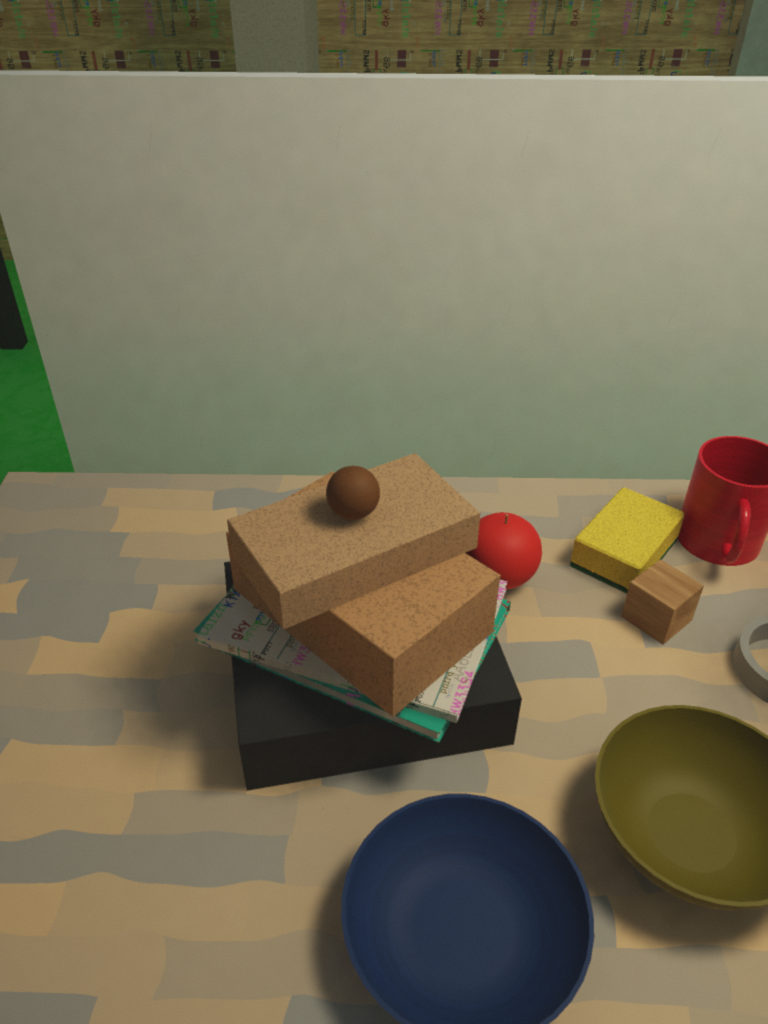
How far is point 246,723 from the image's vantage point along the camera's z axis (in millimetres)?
628

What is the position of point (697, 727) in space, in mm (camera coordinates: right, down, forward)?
(246, 169, 657)

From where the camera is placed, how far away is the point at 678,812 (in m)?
0.637

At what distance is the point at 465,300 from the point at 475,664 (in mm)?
541

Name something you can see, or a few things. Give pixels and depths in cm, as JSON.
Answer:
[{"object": "mug", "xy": [727, 502], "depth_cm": 81.0}]

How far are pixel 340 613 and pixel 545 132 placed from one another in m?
0.610

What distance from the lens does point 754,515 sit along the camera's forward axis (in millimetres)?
812

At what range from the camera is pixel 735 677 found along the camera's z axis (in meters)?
0.743

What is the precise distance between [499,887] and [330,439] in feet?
2.294

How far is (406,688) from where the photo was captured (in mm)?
601

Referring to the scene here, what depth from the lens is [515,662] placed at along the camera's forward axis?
755 millimetres

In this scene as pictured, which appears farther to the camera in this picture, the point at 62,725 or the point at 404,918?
the point at 62,725

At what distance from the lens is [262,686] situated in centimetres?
65.5

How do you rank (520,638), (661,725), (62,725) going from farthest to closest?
1. (520,638)
2. (62,725)
3. (661,725)

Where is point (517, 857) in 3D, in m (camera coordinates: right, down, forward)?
(0.095, 0.247, 0.597)

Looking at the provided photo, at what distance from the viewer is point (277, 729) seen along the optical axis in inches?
24.57

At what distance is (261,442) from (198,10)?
240.2cm

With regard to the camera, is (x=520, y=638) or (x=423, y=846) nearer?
(x=423, y=846)
